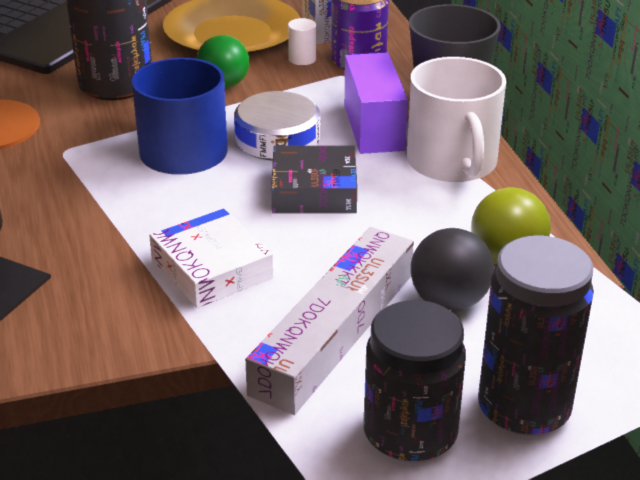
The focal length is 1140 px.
Say the depth of the mug at <455, 124>. In m, please. 1.040 m
Say the depth of the box at <314, 180>. In m, please. 1.026 m
Say the depth of the cylinder at <302, 41>. In m, please. 1.254 m
Say the depth of the spot at <506, 70>. In m, please. 1.861 m
Say the depth of the block at <375, 103>. In m, please. 1.086 m
Say the depth of the spot at <421, 314>. In m, please. 0.763 m
